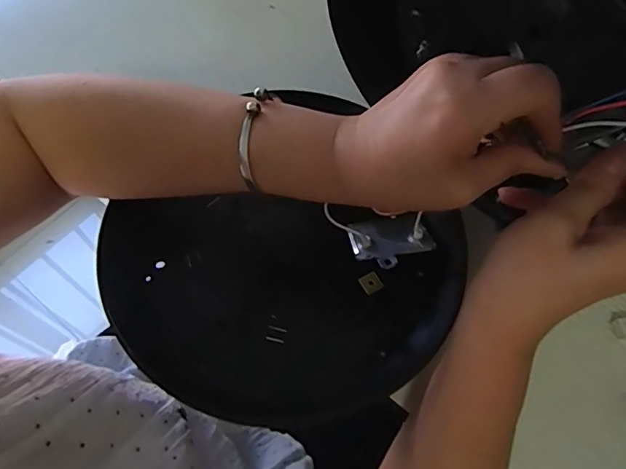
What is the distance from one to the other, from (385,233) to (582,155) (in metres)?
0.15

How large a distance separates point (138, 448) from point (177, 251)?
0.14 meters

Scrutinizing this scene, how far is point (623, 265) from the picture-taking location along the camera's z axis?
0.706 feet

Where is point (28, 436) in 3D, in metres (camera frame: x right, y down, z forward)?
(-0.137, 0.097, 0.227)

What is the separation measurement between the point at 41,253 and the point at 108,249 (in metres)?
1.18

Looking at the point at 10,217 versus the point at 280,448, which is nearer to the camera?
the point at 10,217

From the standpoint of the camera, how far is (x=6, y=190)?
0.26 meters

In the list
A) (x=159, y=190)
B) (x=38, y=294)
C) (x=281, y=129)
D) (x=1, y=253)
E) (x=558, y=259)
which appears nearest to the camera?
(x=558, y=259)

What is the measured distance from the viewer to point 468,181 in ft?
0.74

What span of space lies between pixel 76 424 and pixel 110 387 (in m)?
0.04

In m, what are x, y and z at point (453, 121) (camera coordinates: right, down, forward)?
(0.061, -0.049, 0.204)

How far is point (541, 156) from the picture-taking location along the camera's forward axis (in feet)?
0.76

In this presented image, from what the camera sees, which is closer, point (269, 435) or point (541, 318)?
point (541, 318)

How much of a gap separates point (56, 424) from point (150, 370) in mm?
63

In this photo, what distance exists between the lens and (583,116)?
0.770ft

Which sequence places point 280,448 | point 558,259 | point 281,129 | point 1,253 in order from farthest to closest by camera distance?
point 1,253, point 280,448, point 281,129, point 558,259

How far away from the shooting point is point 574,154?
0.26 metres

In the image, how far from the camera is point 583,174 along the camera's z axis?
0.796 ft

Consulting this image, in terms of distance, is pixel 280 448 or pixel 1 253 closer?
pixel 280 448

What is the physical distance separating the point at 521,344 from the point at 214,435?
0.851 ft

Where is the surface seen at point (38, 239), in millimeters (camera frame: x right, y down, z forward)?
(-699, 14, 1203)

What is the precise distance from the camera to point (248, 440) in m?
0.52

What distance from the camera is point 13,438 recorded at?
0.22 metres
